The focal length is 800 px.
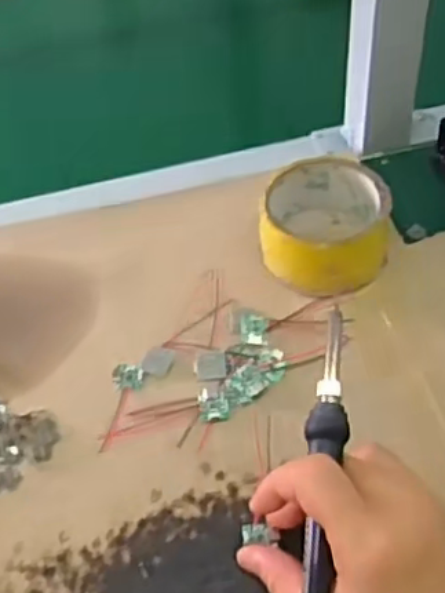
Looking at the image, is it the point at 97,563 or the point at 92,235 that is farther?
the point at 92,235

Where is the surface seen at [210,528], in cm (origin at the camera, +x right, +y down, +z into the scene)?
(-0.6, 12.8, 43.8)

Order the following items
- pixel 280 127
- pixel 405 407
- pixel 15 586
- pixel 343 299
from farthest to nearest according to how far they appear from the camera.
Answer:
pixel 280 127
pixel 343 299
pixel 405 407
pixel 15 586

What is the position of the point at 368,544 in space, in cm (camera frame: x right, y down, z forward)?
(6.3, 10.6, 33.8)

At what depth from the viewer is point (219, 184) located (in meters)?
0.611

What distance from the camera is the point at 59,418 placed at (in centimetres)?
48.7

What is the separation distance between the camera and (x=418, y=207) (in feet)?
1.958

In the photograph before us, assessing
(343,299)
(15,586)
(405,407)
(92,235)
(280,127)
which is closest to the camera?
(15,586)

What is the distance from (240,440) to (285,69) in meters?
0.603

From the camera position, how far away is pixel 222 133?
3.255 feet

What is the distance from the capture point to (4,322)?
542 mm

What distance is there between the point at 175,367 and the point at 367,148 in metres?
0.245

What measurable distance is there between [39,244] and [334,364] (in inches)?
10.78

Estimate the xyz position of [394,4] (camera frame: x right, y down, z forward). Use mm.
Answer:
(115, -194, 529)

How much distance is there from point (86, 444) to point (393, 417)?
18.5 centimetres

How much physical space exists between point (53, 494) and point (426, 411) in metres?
0.225

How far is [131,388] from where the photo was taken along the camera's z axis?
497mm

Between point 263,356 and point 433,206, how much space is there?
0.195 m

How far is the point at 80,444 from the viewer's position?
475 millimetres

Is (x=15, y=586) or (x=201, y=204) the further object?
(x=201, y=204)

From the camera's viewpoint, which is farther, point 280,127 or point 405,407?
point 280,127

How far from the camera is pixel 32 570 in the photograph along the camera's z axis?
1.405ft

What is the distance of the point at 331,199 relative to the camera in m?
0.576
